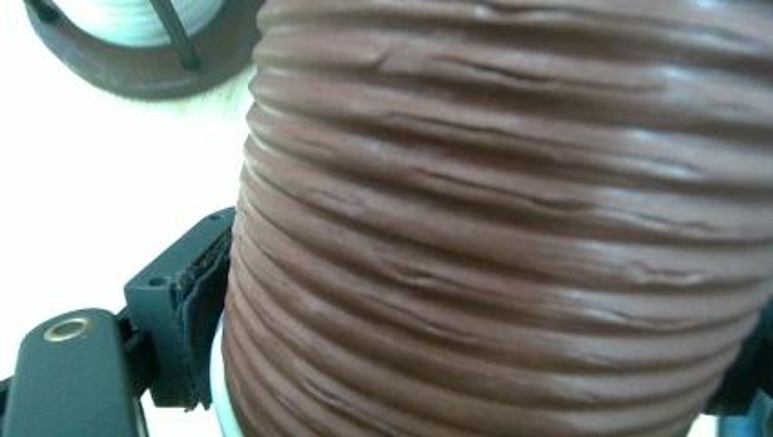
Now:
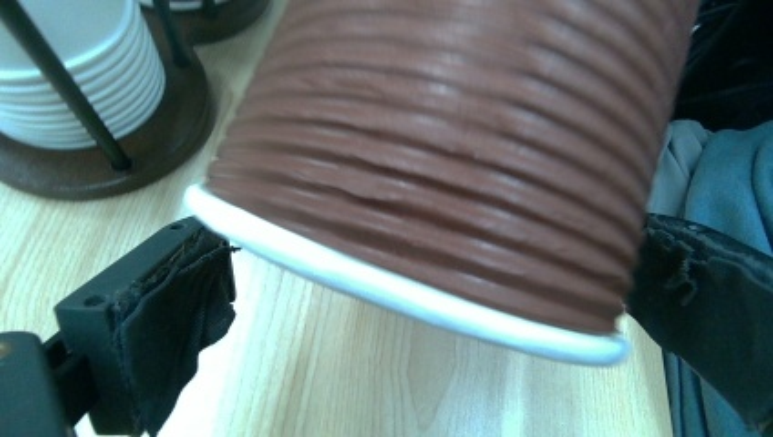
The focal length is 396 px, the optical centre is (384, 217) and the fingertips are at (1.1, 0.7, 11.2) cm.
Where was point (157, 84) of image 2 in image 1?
out of view
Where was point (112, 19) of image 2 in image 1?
out of view
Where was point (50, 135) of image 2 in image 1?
[126, 31]
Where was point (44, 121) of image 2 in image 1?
[122, 15]
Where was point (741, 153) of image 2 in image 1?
out of view
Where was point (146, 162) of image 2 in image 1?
[214, 63]
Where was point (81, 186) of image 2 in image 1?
[154, 84]
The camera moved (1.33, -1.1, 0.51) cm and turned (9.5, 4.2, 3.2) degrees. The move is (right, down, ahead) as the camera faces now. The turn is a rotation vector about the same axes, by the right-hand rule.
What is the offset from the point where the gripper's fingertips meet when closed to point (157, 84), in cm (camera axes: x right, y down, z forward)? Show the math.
In image 1: out of view, so can't triangulate
Depth by eye ≈ 18.6 cm
Right of the camera = (x - centre x) * depth / focal length = (157 - 384) * 18.6 / 396 = -10.7 cm
Down from the camera = (y - centre y) * depth / focal length = (84 - 217) * 18.6 / 396 = -6.2 cm
Offset = (right, down, depth) - fingertips = (-10.7, -6.2, 18.6) - (1.1, 0.7, 11.2) = (-11.8, -6.9, 7.4) cm
If I closed now, would that point be between the fingertips? no
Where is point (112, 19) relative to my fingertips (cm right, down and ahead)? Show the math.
In image 1: out of view, so can't triangulate
Depth by eye ≈ 14.7 cm
Right of the camera ≈ -10.2 cm
Down from the camera ≈ -7.5 cm
Offset = (right, down, depth) - fingertips = (-10.2, -7.5, 14.7) - (1.1, 0.7, 11.2) = (-11.3, -8.2, 3.5) cm
If I closed now, would that point be between the fingertips? no
